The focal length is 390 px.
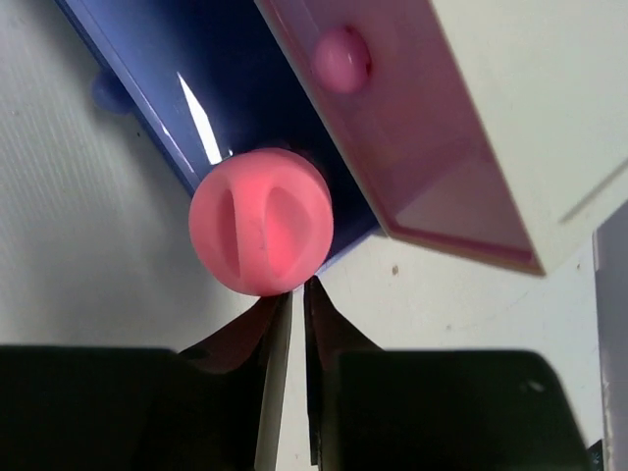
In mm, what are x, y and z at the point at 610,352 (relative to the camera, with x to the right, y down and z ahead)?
(313, 118, 401)

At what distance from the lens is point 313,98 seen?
0.498 ft

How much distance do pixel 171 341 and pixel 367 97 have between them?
0.179m

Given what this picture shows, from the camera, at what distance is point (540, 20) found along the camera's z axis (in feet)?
0.299

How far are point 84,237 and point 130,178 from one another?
0.128 feet

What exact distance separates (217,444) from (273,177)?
0.225 ft

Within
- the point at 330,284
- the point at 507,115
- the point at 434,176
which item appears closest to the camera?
the point at 507,115

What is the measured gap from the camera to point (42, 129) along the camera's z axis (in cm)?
18.8

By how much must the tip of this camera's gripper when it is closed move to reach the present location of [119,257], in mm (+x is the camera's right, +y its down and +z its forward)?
(-100, -8, 59)

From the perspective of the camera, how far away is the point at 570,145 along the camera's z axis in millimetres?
101

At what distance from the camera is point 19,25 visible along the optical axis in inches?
7.05

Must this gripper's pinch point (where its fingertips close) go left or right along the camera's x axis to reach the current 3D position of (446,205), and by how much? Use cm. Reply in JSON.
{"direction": "right", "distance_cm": 4.6}

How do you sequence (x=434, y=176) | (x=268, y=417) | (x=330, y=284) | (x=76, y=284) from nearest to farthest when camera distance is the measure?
(x=268, y=417) < (x=434, y=176) < (x=76, y=284) < (x=330, y=284)

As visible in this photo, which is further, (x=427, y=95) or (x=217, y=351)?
(x=427, y=95)

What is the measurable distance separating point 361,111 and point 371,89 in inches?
0.47

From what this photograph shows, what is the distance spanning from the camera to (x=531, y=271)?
10.4cm

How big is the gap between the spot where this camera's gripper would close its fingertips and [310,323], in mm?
53

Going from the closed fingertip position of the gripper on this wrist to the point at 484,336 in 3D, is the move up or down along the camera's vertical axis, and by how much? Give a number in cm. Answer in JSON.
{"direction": "down", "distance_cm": 6.3}

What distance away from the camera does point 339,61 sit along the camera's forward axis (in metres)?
0.110

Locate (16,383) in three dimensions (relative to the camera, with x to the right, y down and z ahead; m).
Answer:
(-0.025, 0.012, 0.032)

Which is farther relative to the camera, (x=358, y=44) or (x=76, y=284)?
(x=76, y=284)

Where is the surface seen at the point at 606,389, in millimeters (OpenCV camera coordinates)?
(311, 157, 404)

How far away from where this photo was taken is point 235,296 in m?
0.236

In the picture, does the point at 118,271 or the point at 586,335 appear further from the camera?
the point at 586,335

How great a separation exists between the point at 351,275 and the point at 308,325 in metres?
0.174

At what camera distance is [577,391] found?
38.4 cm

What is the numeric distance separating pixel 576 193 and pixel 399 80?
0.057 m
